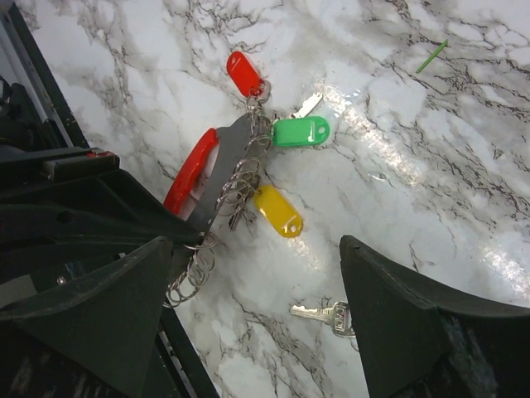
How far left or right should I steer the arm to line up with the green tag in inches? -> 1.6 inches right
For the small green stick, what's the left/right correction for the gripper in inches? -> 5.0 inches right
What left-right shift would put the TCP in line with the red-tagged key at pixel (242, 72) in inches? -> 0.6 inches left
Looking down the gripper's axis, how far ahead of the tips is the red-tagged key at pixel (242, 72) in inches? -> 7.3 inches
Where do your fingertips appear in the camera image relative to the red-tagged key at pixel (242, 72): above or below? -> Below
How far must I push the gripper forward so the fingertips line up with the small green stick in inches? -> 5.6 inches
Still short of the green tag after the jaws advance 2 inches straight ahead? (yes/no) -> Yes
